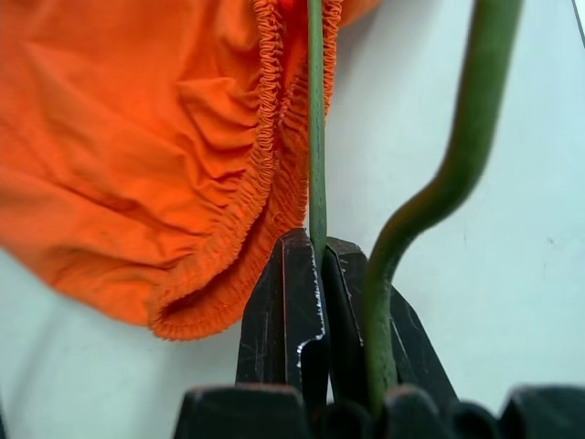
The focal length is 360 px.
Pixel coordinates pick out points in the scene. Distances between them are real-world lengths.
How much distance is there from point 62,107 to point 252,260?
0.108 meters

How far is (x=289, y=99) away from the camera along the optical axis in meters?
0.116

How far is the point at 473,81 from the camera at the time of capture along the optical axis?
0.044m

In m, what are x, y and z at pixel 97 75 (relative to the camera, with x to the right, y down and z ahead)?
(-0.085, -0.063, 0.160)

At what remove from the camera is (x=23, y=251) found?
146mm

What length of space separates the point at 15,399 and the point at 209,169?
0.130 meters

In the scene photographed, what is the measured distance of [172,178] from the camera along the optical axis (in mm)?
154

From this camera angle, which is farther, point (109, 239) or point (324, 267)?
point (109, 239)

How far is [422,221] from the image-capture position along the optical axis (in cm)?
5.4

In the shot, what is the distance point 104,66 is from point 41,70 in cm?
2.5

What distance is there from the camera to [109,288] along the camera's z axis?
0.149 m

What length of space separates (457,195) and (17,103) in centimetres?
17.9

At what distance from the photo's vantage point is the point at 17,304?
0.156m

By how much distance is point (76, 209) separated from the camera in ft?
0.495

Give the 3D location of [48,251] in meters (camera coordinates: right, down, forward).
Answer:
(-0.098, 0.014, 0.147)

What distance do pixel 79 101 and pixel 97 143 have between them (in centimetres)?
2.2

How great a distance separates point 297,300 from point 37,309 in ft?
0.489

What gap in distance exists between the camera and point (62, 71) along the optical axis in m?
0.157

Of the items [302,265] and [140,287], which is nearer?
[302,265]

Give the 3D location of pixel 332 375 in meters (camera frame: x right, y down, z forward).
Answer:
(0.008, 0.029, 0.066)

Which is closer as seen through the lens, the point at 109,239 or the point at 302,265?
the point at 302,265
